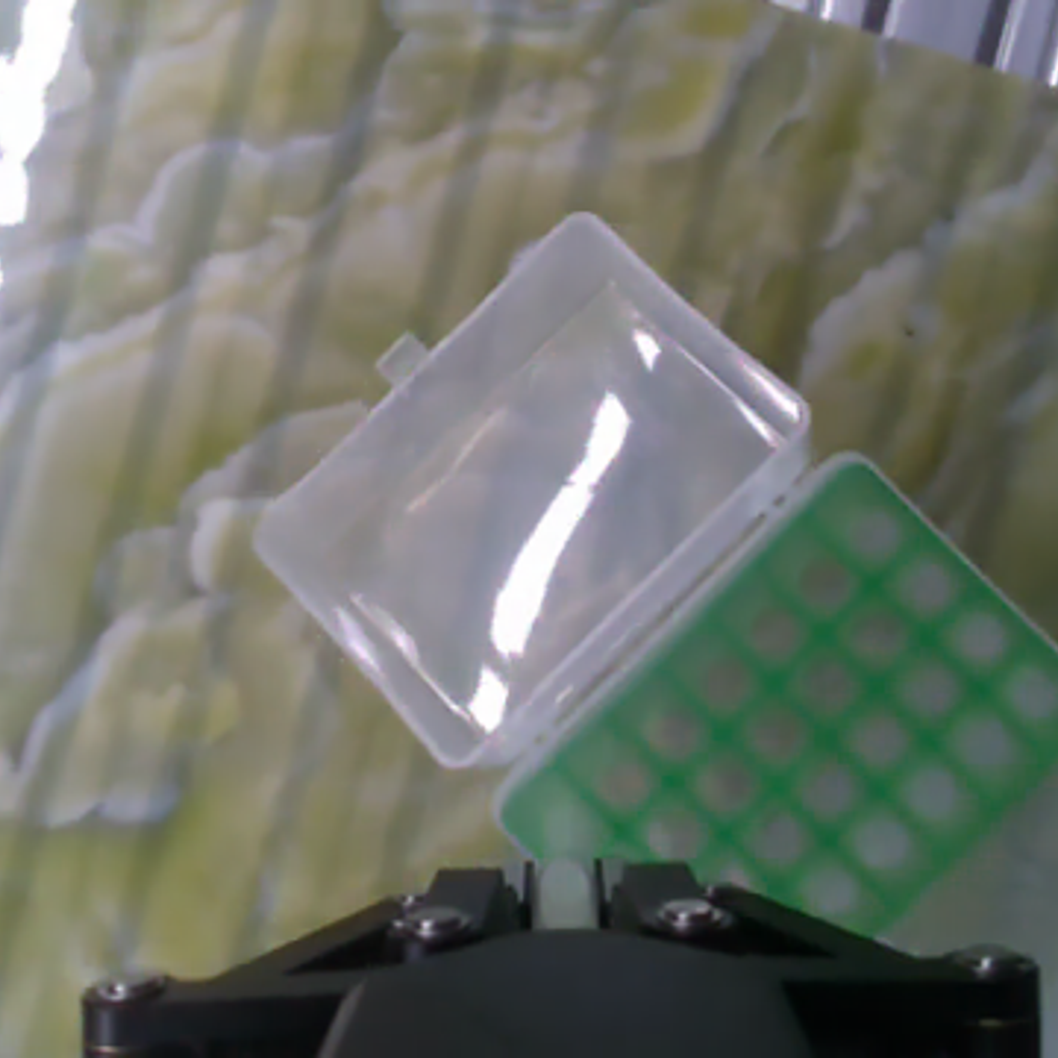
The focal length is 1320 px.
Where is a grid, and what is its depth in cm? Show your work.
Location: (850, 709)
Endpoints: (673, 629), (927, 886)
Span in the image = √((927 - 673)² + (886 - 629)²) = 361 px
True span ≈ 8.5 cm
Depth = focal length × true span / span in the image = 1320 × 8.5 / 361 = 31.1 cm
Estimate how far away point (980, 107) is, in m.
0.44
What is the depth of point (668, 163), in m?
0.44
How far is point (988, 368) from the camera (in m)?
0.45
